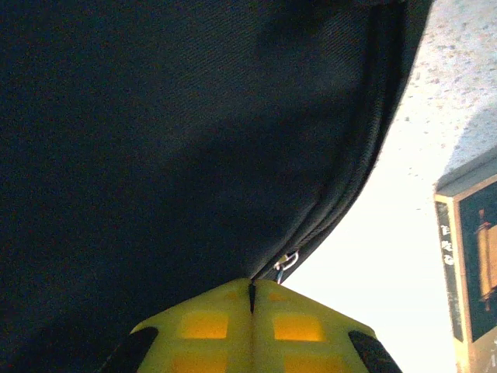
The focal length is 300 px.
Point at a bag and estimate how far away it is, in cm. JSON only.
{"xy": [192, 141], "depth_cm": 15.7}
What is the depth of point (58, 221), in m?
0.144
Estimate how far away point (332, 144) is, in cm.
18.3
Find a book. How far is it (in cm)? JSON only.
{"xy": [467, 196], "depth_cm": 21.8}
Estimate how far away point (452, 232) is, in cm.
22.5
